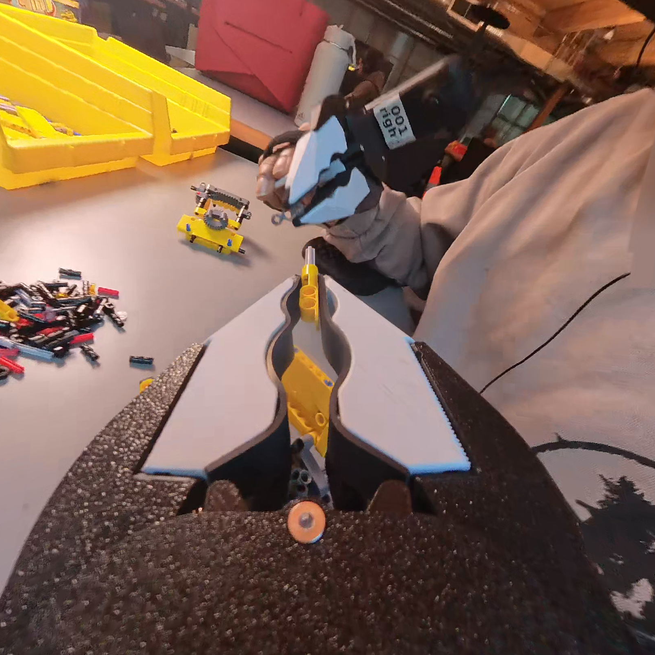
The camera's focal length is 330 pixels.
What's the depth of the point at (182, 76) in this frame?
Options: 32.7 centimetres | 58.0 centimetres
58.0 centimetres
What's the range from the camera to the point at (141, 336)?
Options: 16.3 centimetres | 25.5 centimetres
25.5 centimetres
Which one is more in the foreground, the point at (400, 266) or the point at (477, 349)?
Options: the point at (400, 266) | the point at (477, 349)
the point at (477, 349)
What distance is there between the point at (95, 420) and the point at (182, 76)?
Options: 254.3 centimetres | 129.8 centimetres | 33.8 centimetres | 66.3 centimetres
66.3 centimetres
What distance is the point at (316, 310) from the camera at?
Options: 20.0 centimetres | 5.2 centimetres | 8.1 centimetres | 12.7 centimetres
12.7 centimetres
